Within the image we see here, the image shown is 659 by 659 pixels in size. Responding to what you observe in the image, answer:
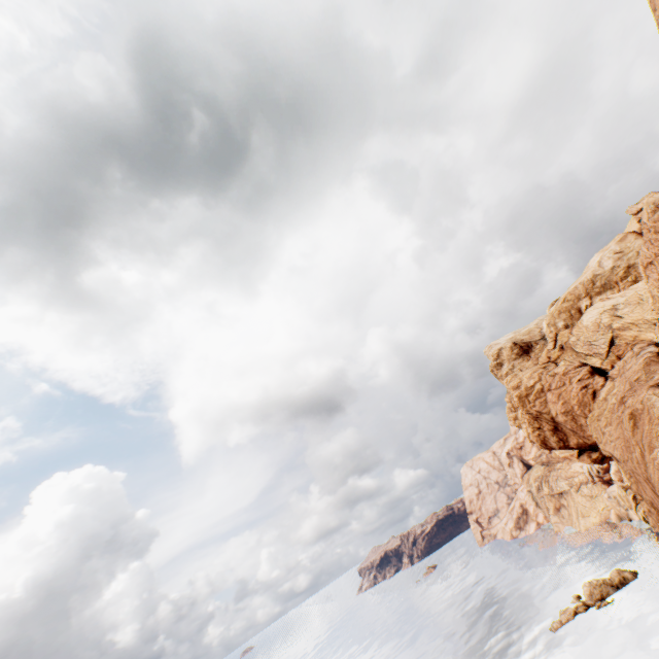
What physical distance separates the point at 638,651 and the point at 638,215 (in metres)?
58.1

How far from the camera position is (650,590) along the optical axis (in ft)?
164

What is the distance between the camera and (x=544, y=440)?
54500 millimetres

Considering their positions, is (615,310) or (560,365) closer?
(615,310)

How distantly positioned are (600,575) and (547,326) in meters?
48.1

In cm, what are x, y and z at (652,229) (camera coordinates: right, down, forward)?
(4182, -1301, 4269)

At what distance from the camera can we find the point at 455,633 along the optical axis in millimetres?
76688

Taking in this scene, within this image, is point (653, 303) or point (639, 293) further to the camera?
point (639, 293)

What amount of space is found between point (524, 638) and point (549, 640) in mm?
6217

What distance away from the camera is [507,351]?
6650 centimetres

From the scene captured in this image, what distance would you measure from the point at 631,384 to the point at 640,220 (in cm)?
4546

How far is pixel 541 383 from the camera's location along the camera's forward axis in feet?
174

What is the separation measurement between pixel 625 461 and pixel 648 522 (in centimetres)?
7001

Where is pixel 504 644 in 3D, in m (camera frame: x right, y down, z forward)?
(32.24, 58.12, 60.88)

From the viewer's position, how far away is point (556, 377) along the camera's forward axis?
2005 inches

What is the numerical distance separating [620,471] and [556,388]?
47.2 meters

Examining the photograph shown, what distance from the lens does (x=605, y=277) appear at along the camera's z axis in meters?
51.4

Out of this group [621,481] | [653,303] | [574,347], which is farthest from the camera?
[621,481]

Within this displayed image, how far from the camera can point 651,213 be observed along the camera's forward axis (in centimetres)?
4375

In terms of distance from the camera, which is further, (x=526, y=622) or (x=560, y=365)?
(x=526, y=622)

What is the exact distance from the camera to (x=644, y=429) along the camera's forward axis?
53.4 ft

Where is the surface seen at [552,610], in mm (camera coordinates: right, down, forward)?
(41439, 52158, 61250)

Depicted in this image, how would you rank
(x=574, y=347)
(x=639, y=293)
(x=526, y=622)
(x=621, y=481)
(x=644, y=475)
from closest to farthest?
(x=644, y=475) < (x=639, y=293) < (x=574, y=347) < (x=526, y=622) < (x=621, y=481)
